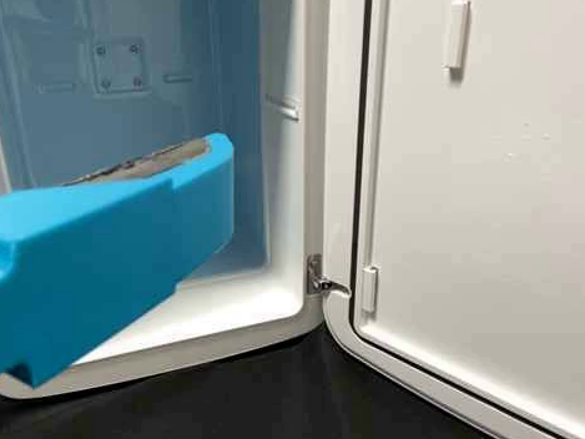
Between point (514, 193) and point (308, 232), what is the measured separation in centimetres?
15.5

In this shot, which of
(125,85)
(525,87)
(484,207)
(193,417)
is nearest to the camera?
(525,87)

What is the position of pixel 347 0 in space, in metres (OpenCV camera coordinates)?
(0.033, -0.134, 0.337)

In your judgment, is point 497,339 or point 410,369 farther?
point 410,369

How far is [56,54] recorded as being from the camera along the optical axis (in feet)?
1.582

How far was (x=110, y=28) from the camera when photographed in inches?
19.36

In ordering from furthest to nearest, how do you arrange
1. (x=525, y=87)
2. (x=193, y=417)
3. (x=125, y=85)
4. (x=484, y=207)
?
(x=125, y=85), (x=193, y=417), (x=484, y=207), (x=525, y=87)

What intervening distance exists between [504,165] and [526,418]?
0.150 m

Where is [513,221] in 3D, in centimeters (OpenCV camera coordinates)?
(11.9, 0.1, 30.9)

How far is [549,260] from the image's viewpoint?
302 millimetres

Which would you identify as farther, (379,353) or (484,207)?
(379,353)

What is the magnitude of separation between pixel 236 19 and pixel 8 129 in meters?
0.231

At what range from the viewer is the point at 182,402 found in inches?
15.18

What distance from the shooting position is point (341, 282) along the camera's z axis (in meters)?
0.409

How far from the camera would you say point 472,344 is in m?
0.351

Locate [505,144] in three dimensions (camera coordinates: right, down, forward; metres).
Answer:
(0.112, -0.040, 0.300)

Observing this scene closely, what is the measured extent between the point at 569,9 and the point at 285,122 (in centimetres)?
19.9

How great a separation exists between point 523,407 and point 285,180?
221 mm

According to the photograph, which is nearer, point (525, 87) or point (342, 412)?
point (525, 87)

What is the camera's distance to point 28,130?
498 millimetres

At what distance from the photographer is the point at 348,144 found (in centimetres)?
36.7

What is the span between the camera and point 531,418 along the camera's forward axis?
0.332 meters

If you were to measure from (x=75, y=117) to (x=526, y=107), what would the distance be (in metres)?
0.400
